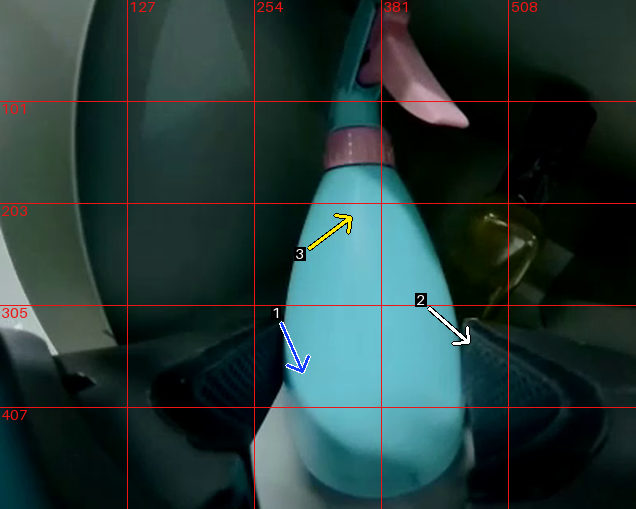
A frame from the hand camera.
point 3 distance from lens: 62 mm
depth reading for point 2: 60 mm
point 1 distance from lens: 67 mm
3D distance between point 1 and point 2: 46 mm
